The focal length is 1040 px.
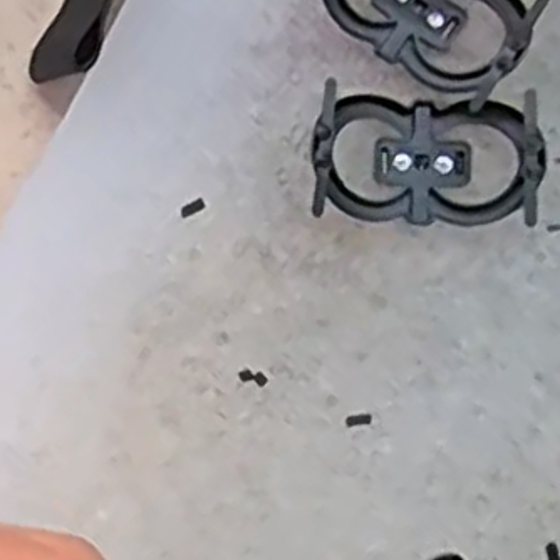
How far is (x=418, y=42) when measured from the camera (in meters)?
0.231

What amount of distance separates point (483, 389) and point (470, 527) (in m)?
0.029

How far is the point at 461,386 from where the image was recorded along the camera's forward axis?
22.2cm

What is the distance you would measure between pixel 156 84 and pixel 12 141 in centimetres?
4.3

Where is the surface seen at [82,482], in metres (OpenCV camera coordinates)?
(-0.042, 0.043, 0.217)

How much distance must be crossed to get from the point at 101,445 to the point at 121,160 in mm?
62

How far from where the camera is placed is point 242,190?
0.747 feet

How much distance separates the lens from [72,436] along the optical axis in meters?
0.219

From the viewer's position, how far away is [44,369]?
0.220 meters

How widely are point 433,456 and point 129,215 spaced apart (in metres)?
0.083

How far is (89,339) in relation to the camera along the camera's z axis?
222 mm

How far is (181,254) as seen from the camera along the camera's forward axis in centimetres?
22.4

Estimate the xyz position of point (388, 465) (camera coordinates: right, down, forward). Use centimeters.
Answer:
(2.3, 3.9, 22.0)

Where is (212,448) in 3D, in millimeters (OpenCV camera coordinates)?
(-14, 36, 220)

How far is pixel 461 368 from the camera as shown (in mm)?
223

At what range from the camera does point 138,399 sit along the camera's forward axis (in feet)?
0.722

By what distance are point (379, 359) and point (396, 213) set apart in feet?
0.103

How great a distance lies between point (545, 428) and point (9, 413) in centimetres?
11.4
